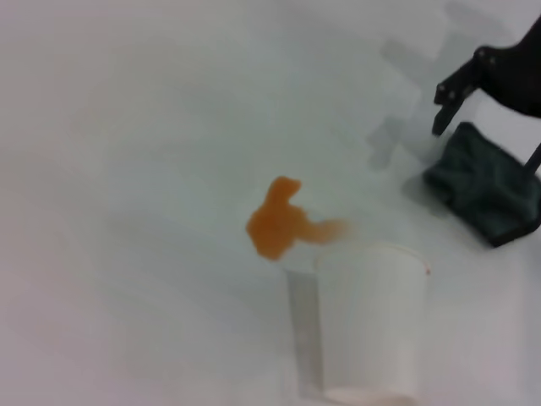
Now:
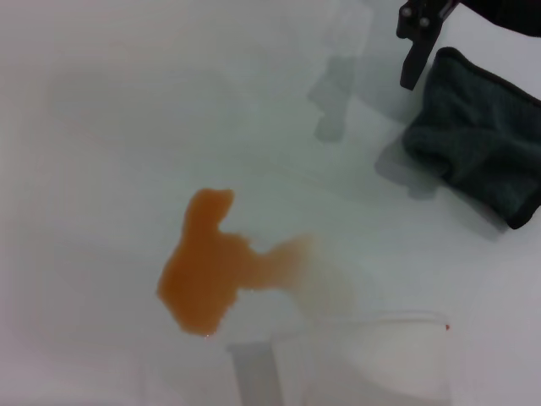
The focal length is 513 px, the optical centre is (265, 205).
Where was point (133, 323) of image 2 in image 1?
[229, 241]
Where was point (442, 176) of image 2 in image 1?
[446, 202]
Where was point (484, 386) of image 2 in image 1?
[454, 339]
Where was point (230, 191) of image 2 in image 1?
[299, 181]
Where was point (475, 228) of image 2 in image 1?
[466, 243]
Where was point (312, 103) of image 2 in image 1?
[363, 140]
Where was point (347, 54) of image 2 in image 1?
[392, 114]
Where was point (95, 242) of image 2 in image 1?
[212, 191]
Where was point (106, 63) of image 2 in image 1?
[232, 89]
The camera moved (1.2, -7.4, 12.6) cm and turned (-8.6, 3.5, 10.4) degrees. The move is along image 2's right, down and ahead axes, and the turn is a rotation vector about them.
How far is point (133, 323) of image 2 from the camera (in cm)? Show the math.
Same point in image 1: (229, 241)
Lens distortion: small
With the camera's turn undone = (229, 241) rotated by (8.6, -3.5, -10.4) degrees = (198, 173)
Disparity in y = 173 - 323 = -150 px
Pixels from centre = 173 - 205 = -32 px
Depth = (focal length · move down - pixels from centre · move ahead) / disparity = (513 · (-7.4) - (-32) · 12.6) / (-150) = (-3796.2 - (-403.2)) / (-150) = -3393 / (-150) = 22.6 cm
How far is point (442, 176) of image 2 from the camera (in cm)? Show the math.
Same point in image 1: (446, 202)
Lens distortion: small
With the camera's turn undone = (446, 202) rotated by (8.6, -3.5, -10.4) degrees = (404, 96)
Disparity in y = 96 - 176 = -80 px
Pixels from centre = 96 - 205 = -109 px
Depth = (focal length · move down - pixels from centre · move ahead) / disparity = (513 · (-7.4) - (-109) · 12.6) / (-80) = (-3796.2 - (-1373.4)) / (-80) = -2422.8 / (-80) = 30.3 cm
